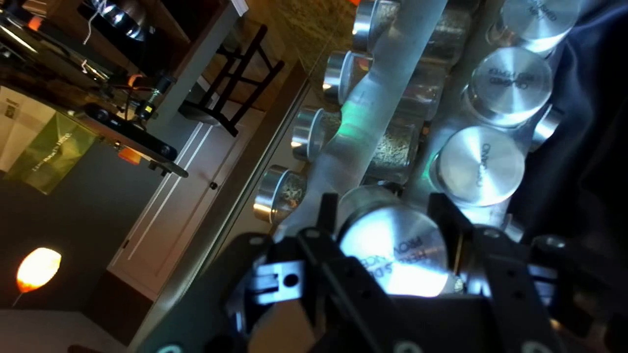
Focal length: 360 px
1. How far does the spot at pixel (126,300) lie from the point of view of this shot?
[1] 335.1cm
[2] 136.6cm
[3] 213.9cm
1
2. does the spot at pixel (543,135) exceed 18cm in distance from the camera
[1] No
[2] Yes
2
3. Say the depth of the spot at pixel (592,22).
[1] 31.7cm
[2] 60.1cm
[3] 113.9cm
1
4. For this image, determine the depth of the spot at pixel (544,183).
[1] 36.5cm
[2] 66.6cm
1
